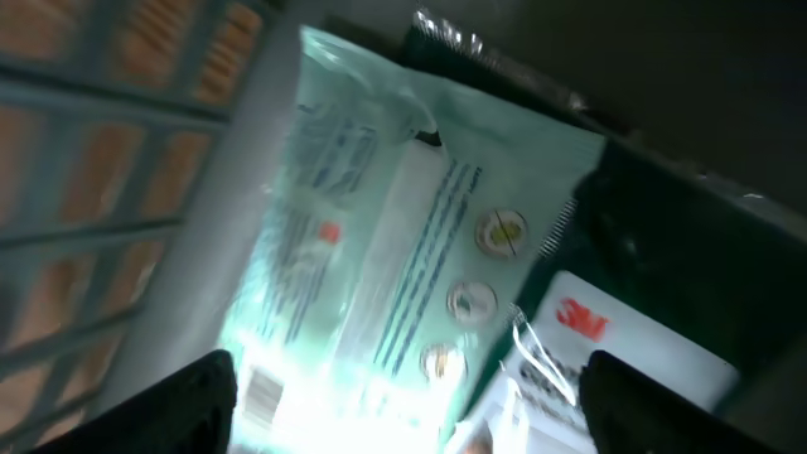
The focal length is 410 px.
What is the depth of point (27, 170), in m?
0.075
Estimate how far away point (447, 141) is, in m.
0.117
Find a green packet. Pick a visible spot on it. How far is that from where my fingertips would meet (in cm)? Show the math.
Where the fingertips would meet: at (402, 372), depth ≈ 9.5 cm
Green packet: at (430, 174), depth ≈ 11.9 cm
Forward = object depth - fingertip depth = 11.9 - 9.5 = 2.4 cm
Right of the fingertips ≈ 0.8 cm
Down from the fingertips ≈ -4.9 cm
Distance = √(forward² + right² + down²) = √(2.4² + 0.8² + (-4.9)²) = 5.5 cm
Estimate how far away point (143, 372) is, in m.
0.148
